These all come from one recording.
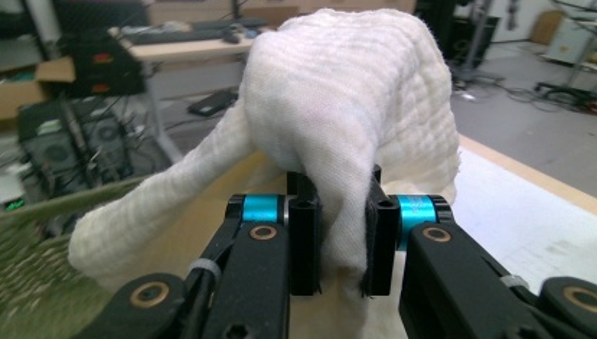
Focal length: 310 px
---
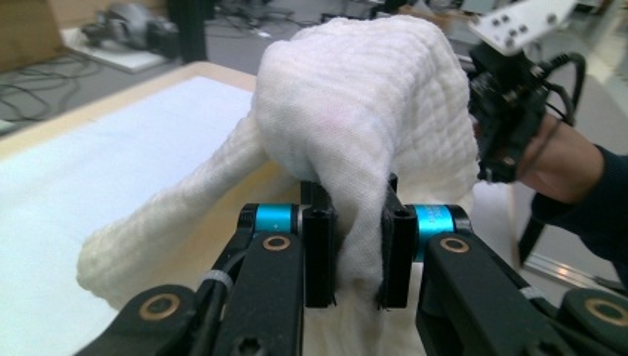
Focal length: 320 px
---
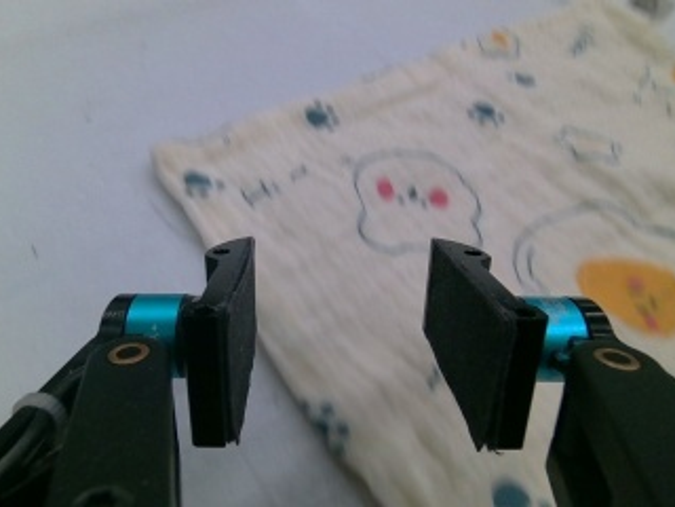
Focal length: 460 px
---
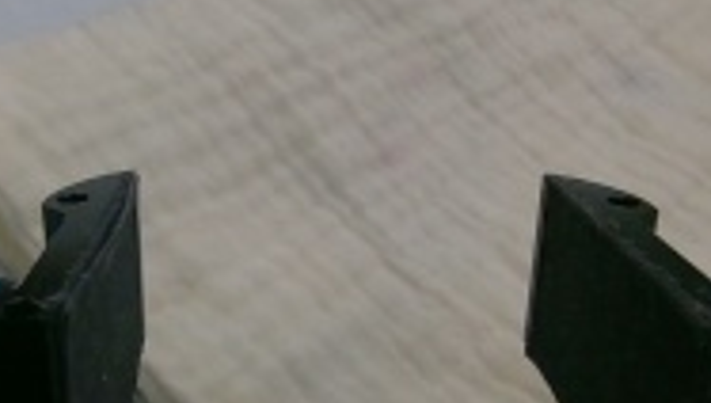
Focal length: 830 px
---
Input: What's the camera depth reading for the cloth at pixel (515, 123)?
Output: 0.204 meters
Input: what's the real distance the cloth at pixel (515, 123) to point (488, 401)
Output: 0.078 meters
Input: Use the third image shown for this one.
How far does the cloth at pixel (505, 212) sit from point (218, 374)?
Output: 0.152 meters
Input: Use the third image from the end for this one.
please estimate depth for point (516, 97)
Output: 0.247 meters
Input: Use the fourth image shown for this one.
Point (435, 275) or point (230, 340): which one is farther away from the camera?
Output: point (435, 275)
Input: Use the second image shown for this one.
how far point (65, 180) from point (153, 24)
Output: 2.261 meters
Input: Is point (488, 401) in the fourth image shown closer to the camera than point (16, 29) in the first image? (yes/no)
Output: yes
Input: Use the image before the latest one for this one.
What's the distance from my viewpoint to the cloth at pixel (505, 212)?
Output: 0.192 meters
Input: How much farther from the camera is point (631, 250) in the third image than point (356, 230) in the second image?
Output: 0.105 meters
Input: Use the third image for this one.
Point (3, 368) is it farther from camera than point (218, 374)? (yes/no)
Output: yes
